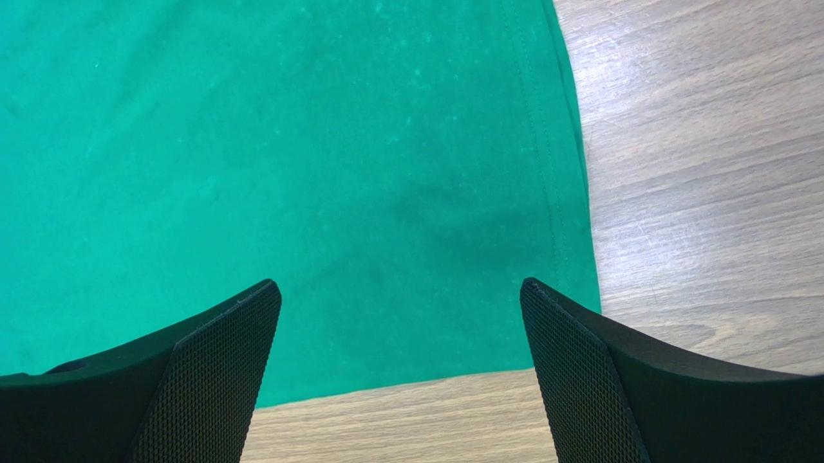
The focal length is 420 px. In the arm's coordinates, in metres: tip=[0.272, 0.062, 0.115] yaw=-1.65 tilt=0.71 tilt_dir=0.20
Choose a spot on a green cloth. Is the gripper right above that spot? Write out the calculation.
Green cloth: at (324, 145)
Spot straight below the gripper: (446, 235)
Offset right in the image: about -0.074 m
Offset up in the image: about 0.054 m
Image right, in the arm's axes = (cos(yaw), sin(yaw)) = (cos(-1.65), sin(-1.65)) = (-0.079, -0.997)
Image up, in the arm's axes = (-sin(yaw), cos(yaw)) = (0.997, -0.079)
Move = offset right * image right + offset up * image up = -0.074 * (-0.079, -0.997) + 0.054 * (0.997, -0.079) = (0.060, 0.070) m
Goal = tip + move = (0.272, 0.062) + (0.060, 0.070) = (0.332, 0.132) m
Length of the move = sqrt(0.060^2 + 0.070^2) = 0.092 m
Lined up (within 0.02 m)? 0.092 >= 0.02, so no
